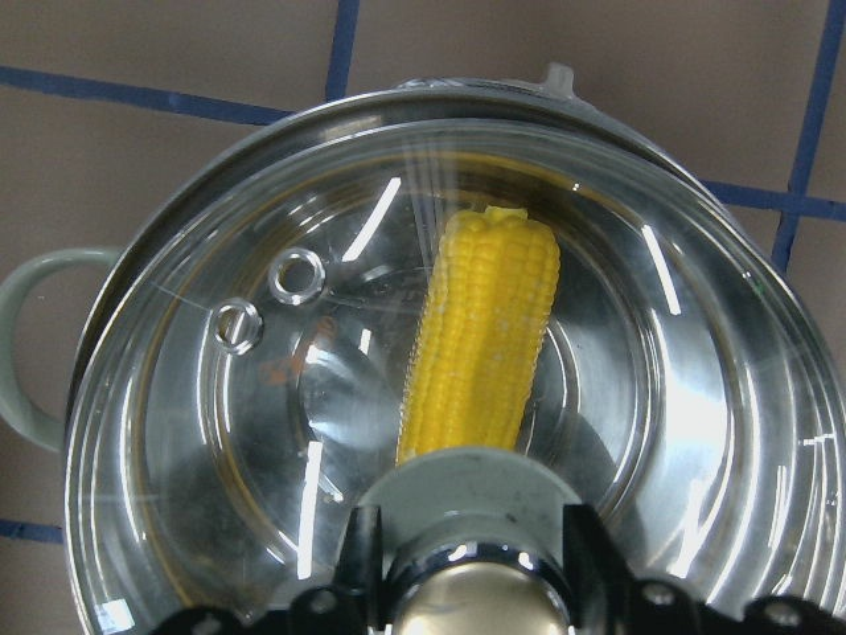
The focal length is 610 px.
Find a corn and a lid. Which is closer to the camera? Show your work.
Corn: at (495, 277), depth ≈ 22.6 cm
Lid: at (242, 369), depth ≈ 25.8 cm
Comparison: 22.6 < 25.8
Closer to the camera: corn
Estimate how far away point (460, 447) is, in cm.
16.3
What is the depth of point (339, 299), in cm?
26.9
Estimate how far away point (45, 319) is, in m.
0.317
